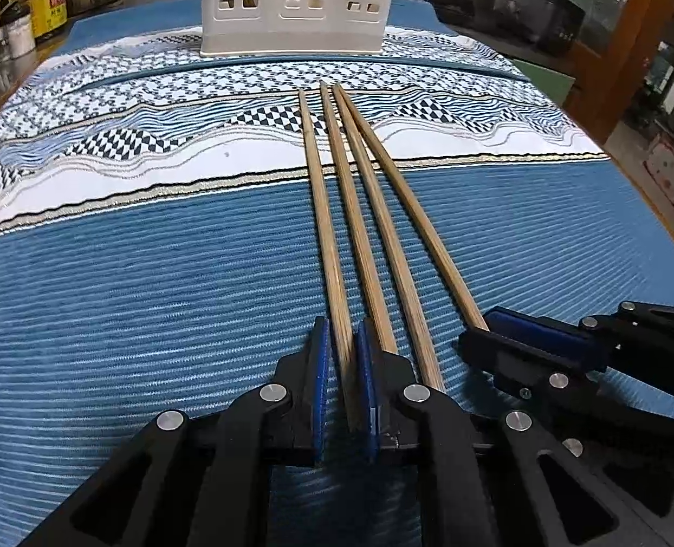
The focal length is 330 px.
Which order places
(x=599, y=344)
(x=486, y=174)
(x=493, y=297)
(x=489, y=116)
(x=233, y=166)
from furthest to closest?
1. (x=489, y=116)
2. (x=486, y=174)
3. (x=233, y=166)
4. (x=493, y=297)
5. (x=599, y=344)

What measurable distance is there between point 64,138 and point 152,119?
77 millimetres

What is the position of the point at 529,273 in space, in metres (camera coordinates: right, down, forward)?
(0.109, 0.002, 0.168)

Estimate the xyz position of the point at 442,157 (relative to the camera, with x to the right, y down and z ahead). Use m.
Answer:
(0.073, -0.079, 0.213)

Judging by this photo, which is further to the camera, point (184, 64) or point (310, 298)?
point (184, 64)

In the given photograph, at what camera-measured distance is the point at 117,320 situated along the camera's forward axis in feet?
0.388

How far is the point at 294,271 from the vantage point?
0.146 m

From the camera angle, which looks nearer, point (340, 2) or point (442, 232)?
point (442, 232)

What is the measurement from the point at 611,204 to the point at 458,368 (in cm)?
25.6

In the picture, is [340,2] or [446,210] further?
[340,2]

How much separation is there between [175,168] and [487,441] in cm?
19.2

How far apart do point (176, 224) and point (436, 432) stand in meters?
0.144

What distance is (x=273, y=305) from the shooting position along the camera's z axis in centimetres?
13.6

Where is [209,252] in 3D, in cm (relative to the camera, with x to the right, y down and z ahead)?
(-5.8, -0.9, 14.4)

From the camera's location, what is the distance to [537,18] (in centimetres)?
69.5

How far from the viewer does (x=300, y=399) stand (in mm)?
82

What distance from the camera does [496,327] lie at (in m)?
0.134

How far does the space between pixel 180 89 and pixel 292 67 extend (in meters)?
0.105

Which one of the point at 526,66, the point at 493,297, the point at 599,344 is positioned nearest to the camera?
the point at 599,344

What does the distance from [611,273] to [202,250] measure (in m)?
0.262

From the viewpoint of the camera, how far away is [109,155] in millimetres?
169

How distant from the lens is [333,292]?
0.459 feet

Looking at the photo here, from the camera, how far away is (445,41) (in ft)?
1.295
